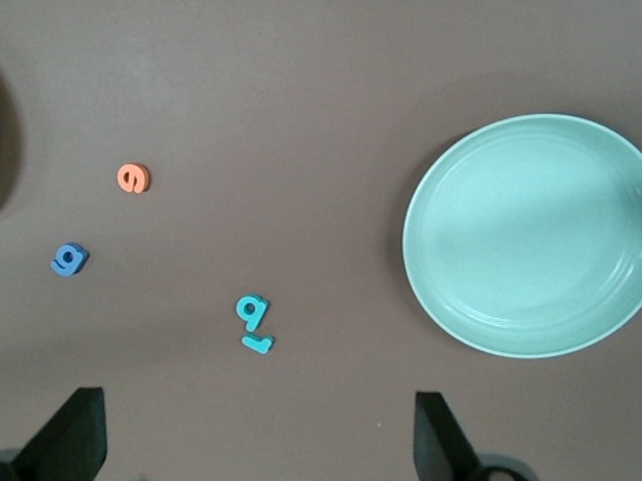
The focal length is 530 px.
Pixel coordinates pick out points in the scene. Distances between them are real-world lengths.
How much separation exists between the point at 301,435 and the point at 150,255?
22.5cm

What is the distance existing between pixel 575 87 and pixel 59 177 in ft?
1.44

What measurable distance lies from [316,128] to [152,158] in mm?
146

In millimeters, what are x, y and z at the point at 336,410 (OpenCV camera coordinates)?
(14, 159, 509)

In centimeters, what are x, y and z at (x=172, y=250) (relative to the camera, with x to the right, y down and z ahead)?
(-13.5, 0.8, 47.8)

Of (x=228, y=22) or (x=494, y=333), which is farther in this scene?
(x=494, y=333)

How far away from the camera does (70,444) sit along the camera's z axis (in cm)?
12.7

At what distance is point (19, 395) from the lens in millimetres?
547

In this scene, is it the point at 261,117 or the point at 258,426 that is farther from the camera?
the point at 258,426

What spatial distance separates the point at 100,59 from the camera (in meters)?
0.43

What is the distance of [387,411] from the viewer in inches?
19.80

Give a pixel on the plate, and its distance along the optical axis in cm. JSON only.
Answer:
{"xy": [537, 237], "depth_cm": 43.7}

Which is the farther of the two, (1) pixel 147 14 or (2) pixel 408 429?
(2) pixel 408 429

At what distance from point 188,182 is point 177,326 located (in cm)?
14.0

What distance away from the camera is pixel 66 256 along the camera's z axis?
0.49m

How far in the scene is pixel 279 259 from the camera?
1.541 feet

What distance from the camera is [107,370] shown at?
525 mm

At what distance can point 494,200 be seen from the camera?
0.43 m
